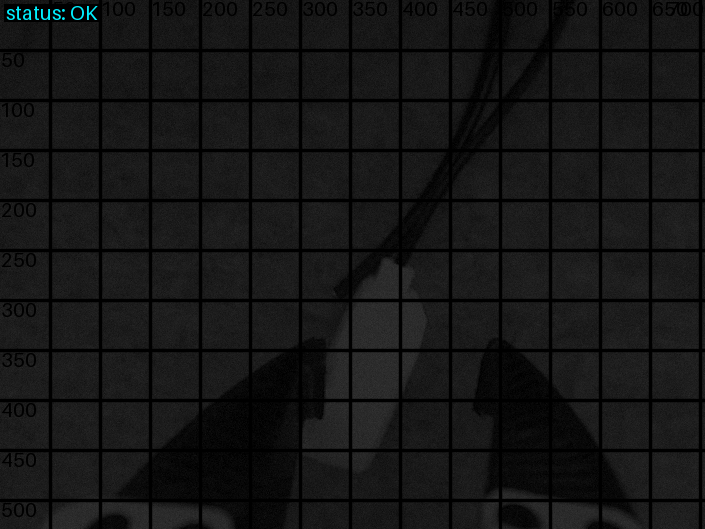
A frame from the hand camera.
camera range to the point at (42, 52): 14.9 centimetres.
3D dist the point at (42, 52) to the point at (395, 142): 11.0 centimetres.
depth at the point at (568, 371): 15.1 centimetres.
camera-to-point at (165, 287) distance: 16.1 centimetres.
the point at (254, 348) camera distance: 16.2 centimetres.
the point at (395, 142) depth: 14.1 centimetres.
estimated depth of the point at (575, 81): 13.2 centimetres.
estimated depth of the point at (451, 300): 15.0 centimetres.
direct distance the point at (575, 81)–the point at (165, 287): 13.6 centimetres.
